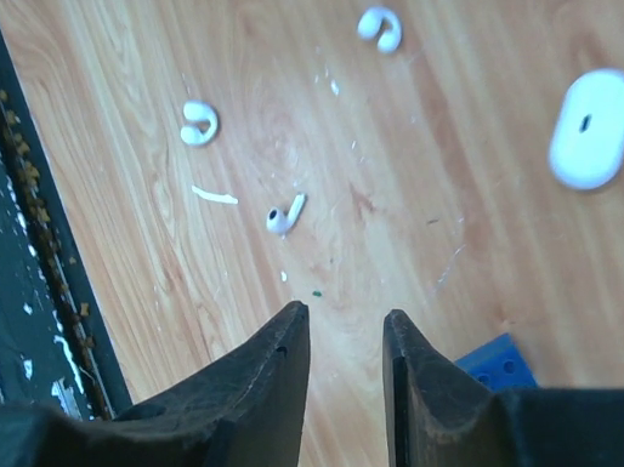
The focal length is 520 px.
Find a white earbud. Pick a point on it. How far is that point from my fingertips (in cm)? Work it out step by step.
Where the fingertips would meet: pixel (344, 317), depth ~ 14.9 cm
White earbud: pixel (372, 21), depth ~ 31.7 cm
Ahead = object depth - fingertip depth = 31.7 - 14.9 = 16.8 cm
Right of the fingertips ~ 1.0 cm
Down from the fingertips ~ -16.0 cm
Distance = sqrt(ahead**2 + right**2 + down**2) = sqrt(16.8**2 + 1.0**2 + (-16.0)**2) = 23.2 cm
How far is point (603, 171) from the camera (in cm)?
28.9
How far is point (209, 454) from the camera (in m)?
0.06
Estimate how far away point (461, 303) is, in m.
0.33
